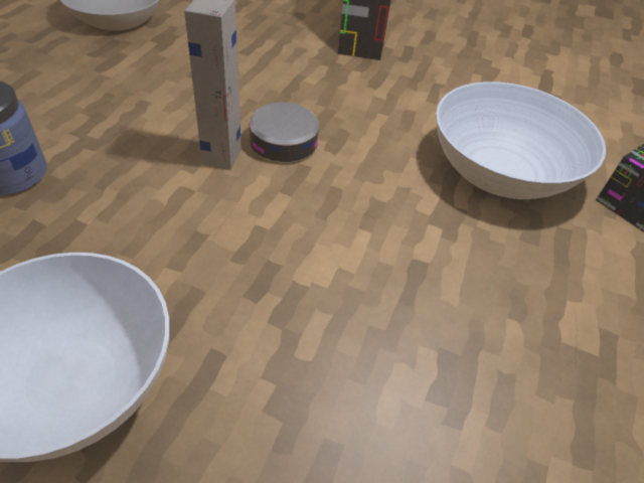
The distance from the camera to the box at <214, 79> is 0.528 meters.
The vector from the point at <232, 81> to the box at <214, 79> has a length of 0.028 meters.
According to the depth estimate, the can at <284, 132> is 0.614 meters from the camera.
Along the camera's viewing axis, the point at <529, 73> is 0.826 meters out.
